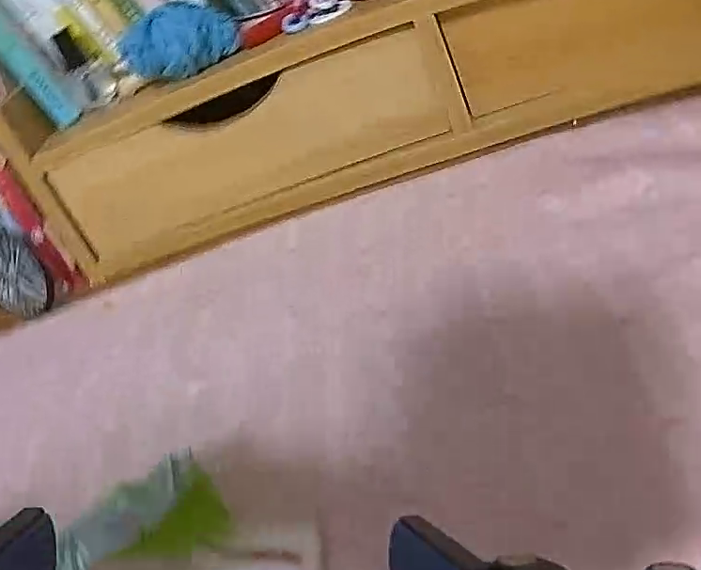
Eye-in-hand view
Which lies at a shorter distance from the camera: pixel x=623, y=138 or pixel x=455, y=352? -> Pretty sure it's pixel x=455, y=352.
From the camera, how far is pixel x=465, y=422? -> 0.230 m, roughly.
nearer the camera? pixel x=423, y=371 or pixel x=543, y=201 -> I'd say pixel x=423, y=371.
